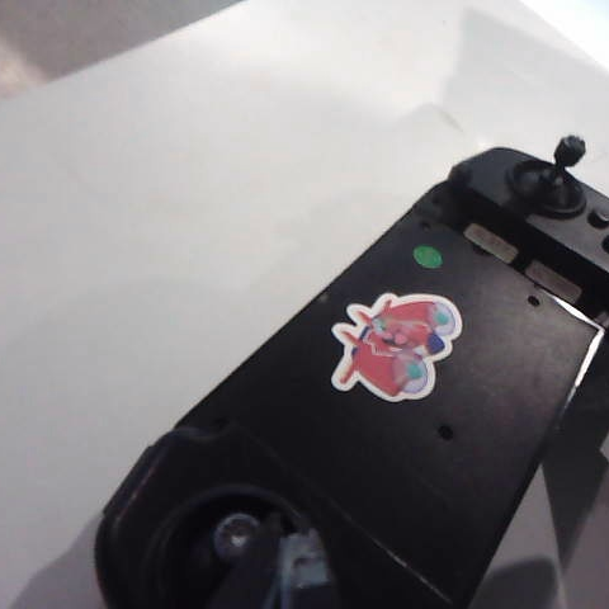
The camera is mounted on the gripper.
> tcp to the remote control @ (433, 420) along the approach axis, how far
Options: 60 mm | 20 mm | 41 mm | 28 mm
60 mm
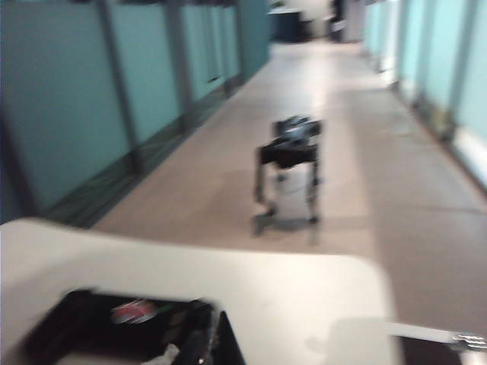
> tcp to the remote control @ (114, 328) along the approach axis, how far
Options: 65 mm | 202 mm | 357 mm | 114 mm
202 mm
